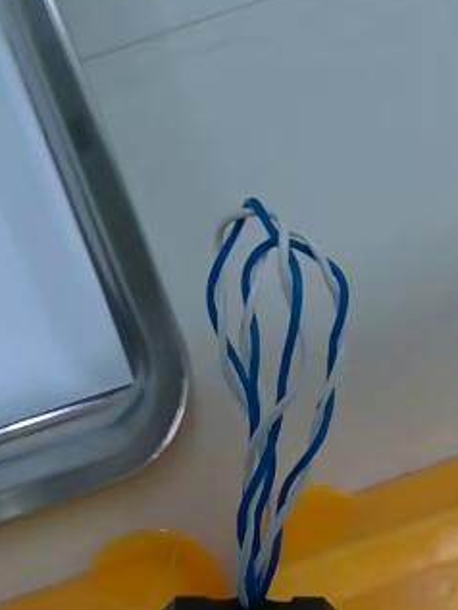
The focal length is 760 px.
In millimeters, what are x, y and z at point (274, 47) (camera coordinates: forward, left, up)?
(262, -16, 91)

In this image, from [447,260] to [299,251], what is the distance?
0.179 ft

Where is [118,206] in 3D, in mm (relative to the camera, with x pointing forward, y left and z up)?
(243, 35, 32)

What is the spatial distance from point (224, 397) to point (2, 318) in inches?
3.39

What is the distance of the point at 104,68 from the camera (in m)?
0.264

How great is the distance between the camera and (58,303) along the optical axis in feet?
0.916

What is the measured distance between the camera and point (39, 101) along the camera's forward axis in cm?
26.5

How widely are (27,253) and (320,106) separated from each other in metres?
0.117

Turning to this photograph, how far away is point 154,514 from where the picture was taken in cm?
29.7

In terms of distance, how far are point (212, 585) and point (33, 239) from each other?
145 millimetres

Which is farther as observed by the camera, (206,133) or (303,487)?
(303,487)

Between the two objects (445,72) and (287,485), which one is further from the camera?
(287,485)

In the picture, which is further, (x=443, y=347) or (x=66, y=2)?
(x=443, y=347)

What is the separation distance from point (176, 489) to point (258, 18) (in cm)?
17.7

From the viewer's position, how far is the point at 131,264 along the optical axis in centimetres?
24.7

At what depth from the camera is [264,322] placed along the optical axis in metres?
0.280

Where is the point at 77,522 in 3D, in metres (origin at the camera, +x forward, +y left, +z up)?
(0.298, 0.058, -0.083)

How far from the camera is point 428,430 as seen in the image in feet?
0.949

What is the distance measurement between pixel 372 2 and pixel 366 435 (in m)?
0.158

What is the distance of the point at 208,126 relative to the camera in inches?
10.56

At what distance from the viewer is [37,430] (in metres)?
0.283
